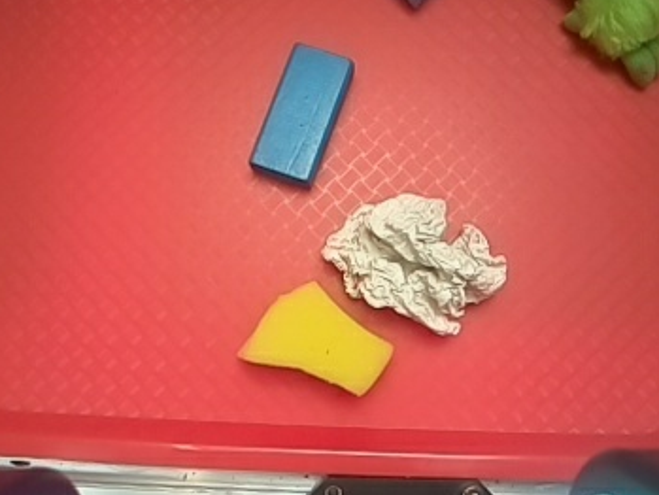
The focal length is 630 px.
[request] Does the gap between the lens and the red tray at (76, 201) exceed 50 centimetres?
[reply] nope
